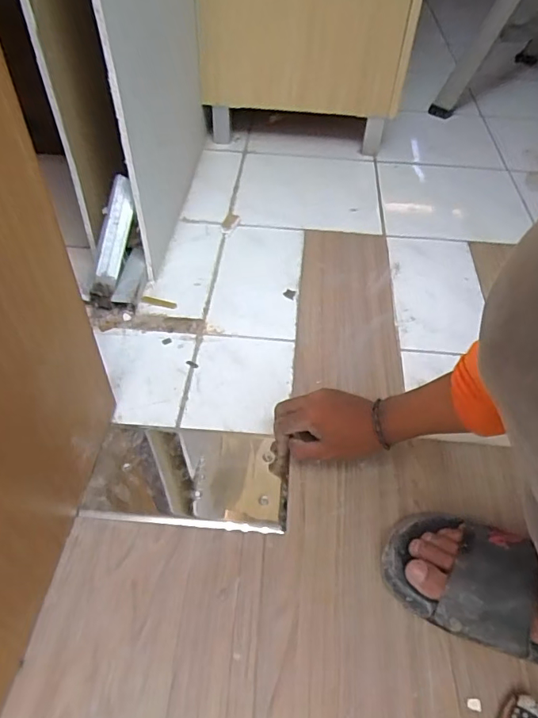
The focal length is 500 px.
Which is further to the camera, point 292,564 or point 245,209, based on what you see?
point 245,209

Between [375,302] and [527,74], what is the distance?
110.5cm

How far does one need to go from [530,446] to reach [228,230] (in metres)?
0.770

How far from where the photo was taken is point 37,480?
46.9cm

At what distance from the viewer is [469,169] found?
3.696ft

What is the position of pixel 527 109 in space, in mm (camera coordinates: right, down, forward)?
(685, -660, 1353)

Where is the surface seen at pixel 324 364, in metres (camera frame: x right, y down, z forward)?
(0.080, 0.009, 0.725)

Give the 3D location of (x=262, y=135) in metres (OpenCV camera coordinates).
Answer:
(-0.015, -0.519, 1.181)

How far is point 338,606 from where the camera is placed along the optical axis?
50.0 cm

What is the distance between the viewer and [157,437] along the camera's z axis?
0.625m

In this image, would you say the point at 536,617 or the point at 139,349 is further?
the point at 139,349

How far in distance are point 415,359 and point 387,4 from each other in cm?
79.3

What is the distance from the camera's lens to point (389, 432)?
1.748 feet

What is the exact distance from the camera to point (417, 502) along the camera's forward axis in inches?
22.69

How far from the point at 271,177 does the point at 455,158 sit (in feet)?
1.411

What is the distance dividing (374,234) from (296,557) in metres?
0.631

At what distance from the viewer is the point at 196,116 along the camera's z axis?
3.893 feet

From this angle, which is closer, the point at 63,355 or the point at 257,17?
the point at 63,355

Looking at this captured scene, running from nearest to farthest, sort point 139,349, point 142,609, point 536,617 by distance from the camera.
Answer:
point 536,617 → point 142,609 → point 139,349

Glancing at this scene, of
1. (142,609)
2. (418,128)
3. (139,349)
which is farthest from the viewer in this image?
(418,128)

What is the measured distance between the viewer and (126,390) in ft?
2.229

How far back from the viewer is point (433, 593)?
482 millimetres

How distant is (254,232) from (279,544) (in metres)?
0.585
